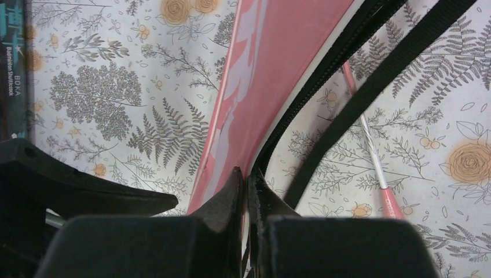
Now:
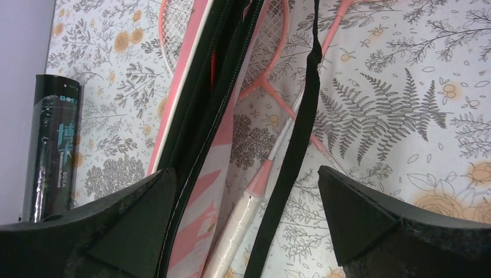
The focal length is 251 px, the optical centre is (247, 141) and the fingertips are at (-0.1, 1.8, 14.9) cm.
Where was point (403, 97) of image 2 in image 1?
[479, 37]
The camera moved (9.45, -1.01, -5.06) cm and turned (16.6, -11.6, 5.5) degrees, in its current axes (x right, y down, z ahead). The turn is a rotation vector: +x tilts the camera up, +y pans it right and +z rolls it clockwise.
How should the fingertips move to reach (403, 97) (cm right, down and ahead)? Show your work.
Same point in image 1: (479, 37)
Lens distortion: small
Corrected for the turn = (479, 37) rotated by (-16.6, 11.6, -5.5) degrees = (554, 75)
Shift in x = 554 - 403 = 151 px
Pixels from centre = 554 - 247 = 307 px
Depth = (focal length * move right - pixels from centre * move ahead) / shift = (251 * 9.45 - 307 * (-5.06)) / 151 = (2371.95 - (-1553.42)) / 151 = 3925.37 / 151 = 26.0 cm
Right of the camera: about 16.3 cm
Down from the camera: about -4.7 cm
From the fingertips = (right, down, depth) - fingertips = (16.3, -4.7, 26.0) - (-0.1, 1.8, 14.9) = (16.4, -6.5, 11.1) cm
Between the fingers? no
